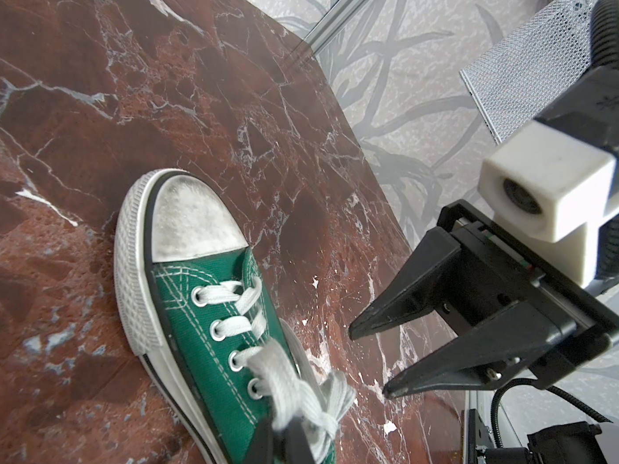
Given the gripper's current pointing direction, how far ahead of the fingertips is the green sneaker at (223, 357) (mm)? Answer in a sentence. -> In the gripper's forward direction, the gap from the tips to the green sneaker at (223, 357) measures 51 mm.
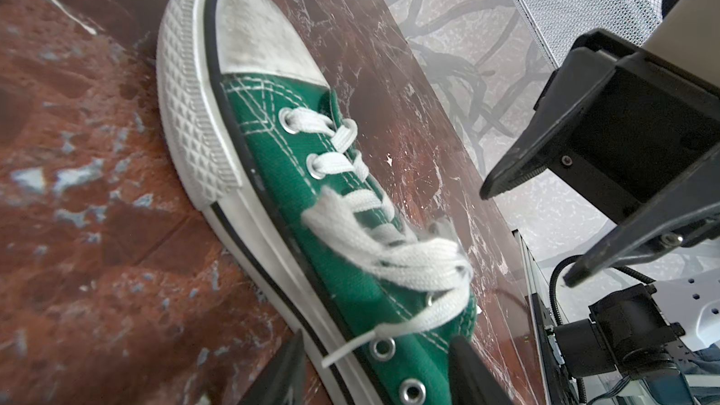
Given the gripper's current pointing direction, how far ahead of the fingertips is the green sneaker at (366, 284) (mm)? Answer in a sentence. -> In the gripper's forward direction, the gap from the tips to the green sneaker at (366, 284) measures 17 mm.
